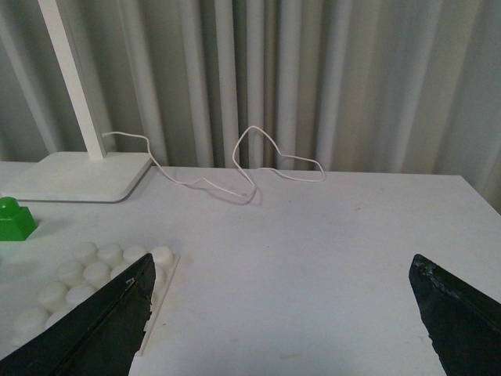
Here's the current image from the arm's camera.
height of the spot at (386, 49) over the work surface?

20.4 centimeters.

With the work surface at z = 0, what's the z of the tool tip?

20.2 centimeters.

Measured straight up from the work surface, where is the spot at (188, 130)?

5.4 centimeters.

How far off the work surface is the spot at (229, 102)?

12.1 centimeters.

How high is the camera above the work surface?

27.4 centimeters.

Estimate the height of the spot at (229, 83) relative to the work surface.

15.5 centimeters.

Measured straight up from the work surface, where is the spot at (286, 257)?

0.0 centimeters.

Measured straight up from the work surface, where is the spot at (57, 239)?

0.0 centimeters.

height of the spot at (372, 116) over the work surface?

8.8 centimeters.

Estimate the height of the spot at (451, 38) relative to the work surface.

22.3 centimeters.

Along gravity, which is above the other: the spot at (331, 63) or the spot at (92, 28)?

The spot at (92, 28).

